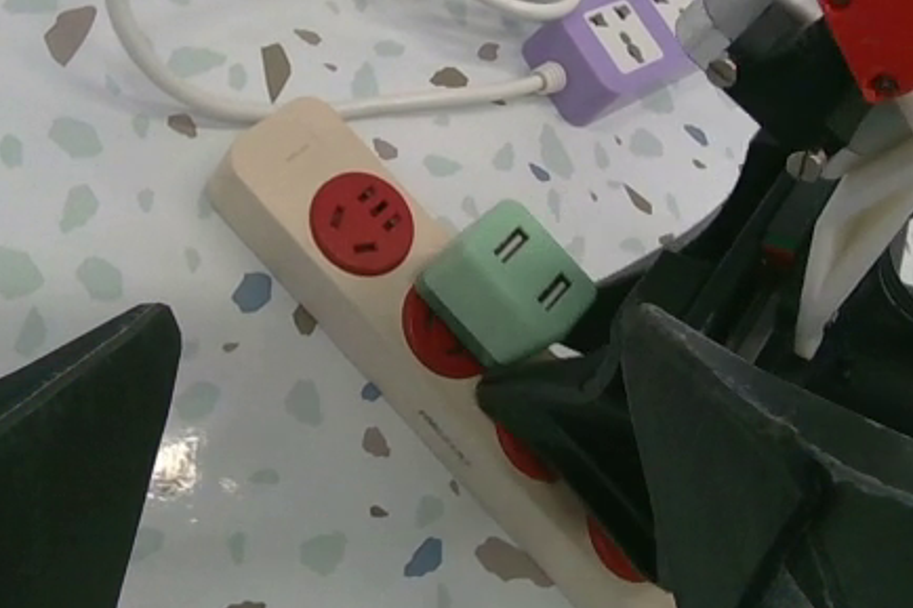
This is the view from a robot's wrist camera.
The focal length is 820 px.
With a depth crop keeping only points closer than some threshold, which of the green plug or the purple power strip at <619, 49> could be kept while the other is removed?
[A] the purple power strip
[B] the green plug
[B] the green plug
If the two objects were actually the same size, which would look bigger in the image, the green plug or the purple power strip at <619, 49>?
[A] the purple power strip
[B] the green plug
[B] the green plug
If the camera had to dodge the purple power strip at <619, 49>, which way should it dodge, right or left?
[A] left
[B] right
[A] left
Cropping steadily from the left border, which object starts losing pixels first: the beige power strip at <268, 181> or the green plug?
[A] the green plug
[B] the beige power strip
[B] the beige power strip
